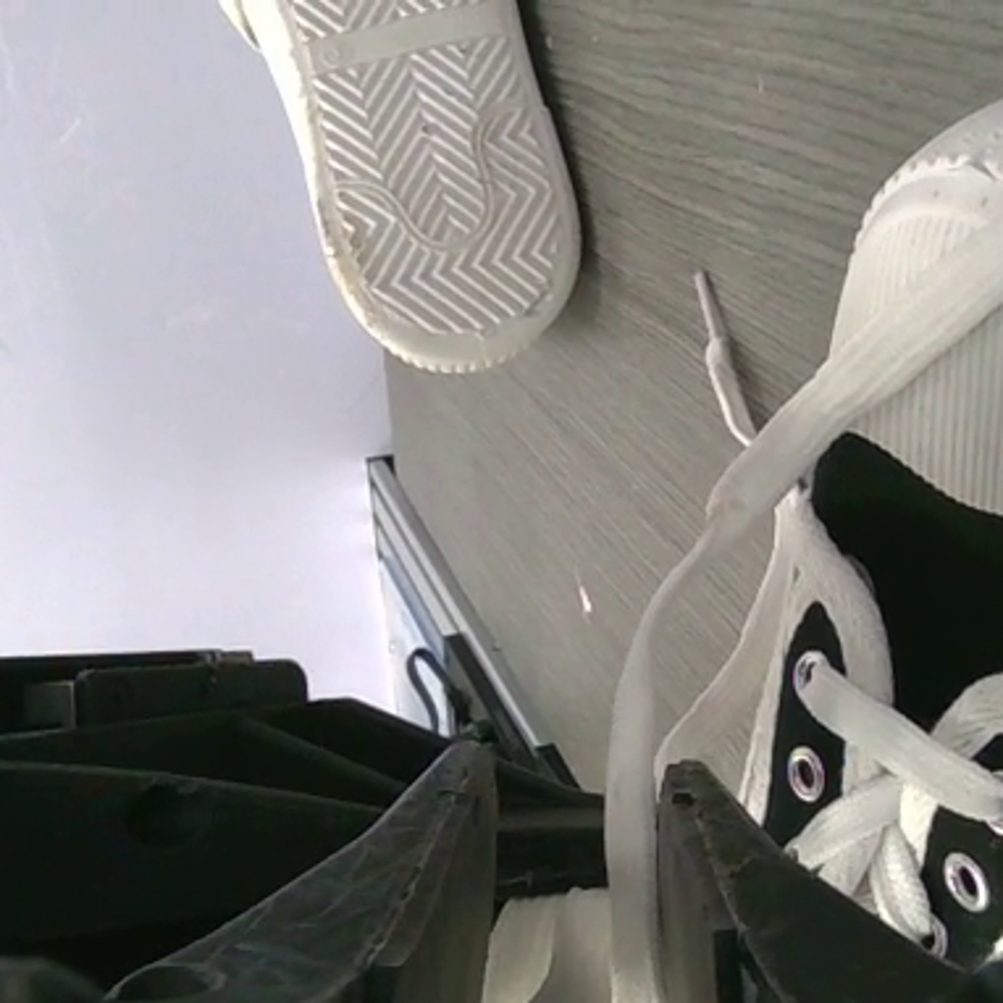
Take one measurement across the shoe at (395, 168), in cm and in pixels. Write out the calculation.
True size ≈ 7.5 cm
Edges: (313, 201), (545, 108)
Size in pixels = √((545 - 313)² + (201 - 108)²) = 250 px
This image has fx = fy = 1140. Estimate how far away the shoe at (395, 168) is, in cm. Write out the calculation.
Depth = focal length · true size / size in pixels = 1140 · 7.5 / 250 = 34.2 cm
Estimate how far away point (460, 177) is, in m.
0.334
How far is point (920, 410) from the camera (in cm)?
15.3
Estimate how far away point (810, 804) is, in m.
0.181
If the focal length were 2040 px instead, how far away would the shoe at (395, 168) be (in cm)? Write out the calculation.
Depth = focal length · true size / size in pixels = 2040 · 7.5 / 250 = 61.2 cm
